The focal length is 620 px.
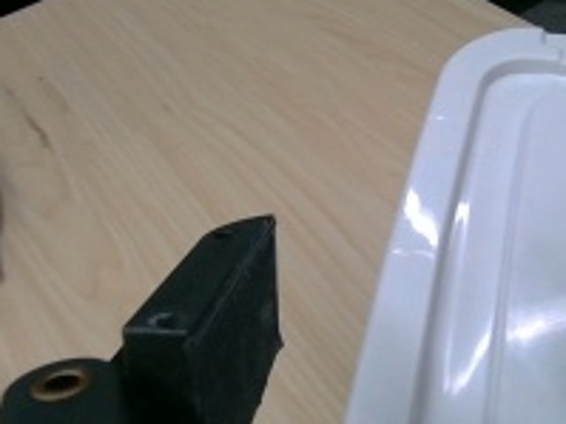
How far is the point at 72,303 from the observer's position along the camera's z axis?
37.3 cm

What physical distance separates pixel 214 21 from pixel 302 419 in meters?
0.361

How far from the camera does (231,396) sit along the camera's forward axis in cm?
8.1

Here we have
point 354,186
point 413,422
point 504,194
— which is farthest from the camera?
point 354,186

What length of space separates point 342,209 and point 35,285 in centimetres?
18.3

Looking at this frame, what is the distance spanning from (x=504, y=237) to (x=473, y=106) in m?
0.056

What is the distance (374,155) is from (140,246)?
0.153m

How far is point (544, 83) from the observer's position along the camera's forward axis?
0.222 m

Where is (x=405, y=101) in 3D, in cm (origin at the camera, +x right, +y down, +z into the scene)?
(8.6, -7.8, 42.6)

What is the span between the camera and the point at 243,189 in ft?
1.323

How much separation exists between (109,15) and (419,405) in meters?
0.507

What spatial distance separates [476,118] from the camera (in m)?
0.216

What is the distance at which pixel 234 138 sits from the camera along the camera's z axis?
1.432 ft

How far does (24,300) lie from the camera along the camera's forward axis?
38.2 cm

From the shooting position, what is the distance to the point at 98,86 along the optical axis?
1.663 feet

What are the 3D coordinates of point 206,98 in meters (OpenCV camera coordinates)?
(-0.054, -0.084, 0.473)

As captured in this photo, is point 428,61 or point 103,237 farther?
point 428,61

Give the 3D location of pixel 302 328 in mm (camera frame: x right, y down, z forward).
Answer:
(11, 61, 327)

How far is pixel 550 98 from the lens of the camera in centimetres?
21.7

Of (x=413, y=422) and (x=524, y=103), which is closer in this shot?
(x=413, y=422)

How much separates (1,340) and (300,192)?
7.20 inches

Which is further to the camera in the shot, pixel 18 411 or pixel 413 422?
pixel 413 422

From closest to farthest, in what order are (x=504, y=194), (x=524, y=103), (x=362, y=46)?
(x=504, y=194) < (x=524, y=103) < (x=362, y=46)
